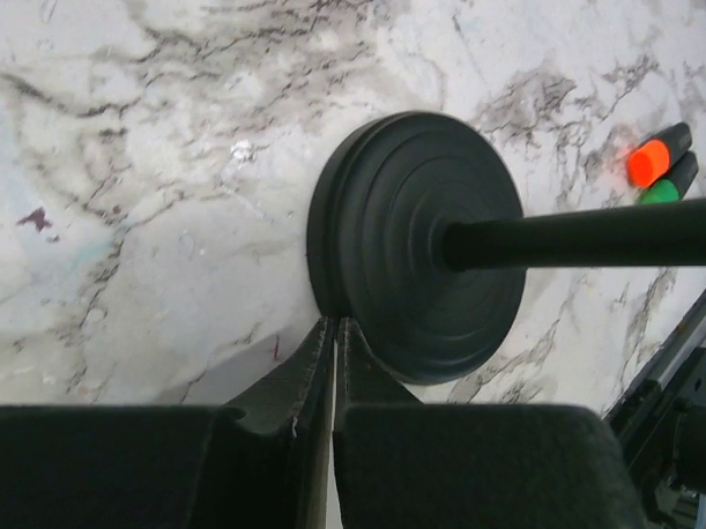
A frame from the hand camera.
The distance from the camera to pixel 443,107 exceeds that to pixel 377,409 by 17cm.
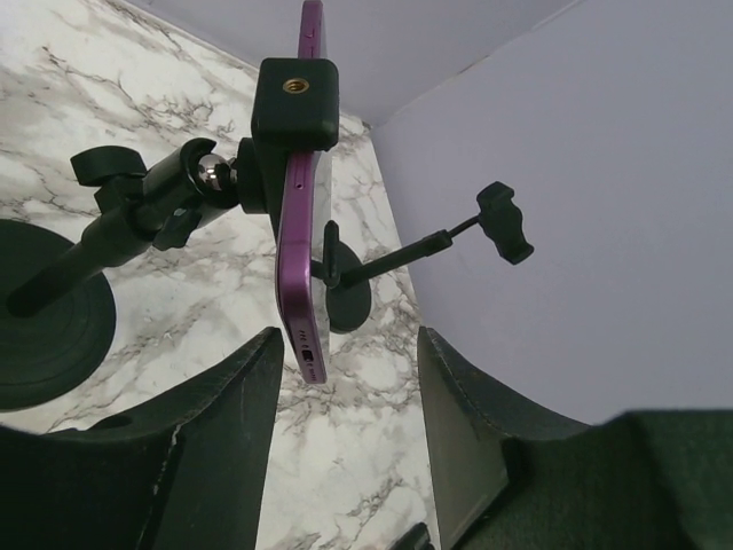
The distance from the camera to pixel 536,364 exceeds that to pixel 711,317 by 11cm.
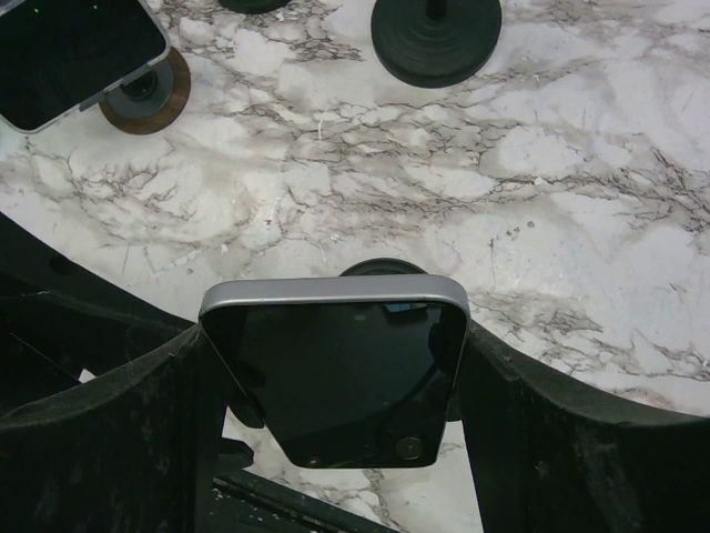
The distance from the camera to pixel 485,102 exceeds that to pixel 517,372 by 28cm.
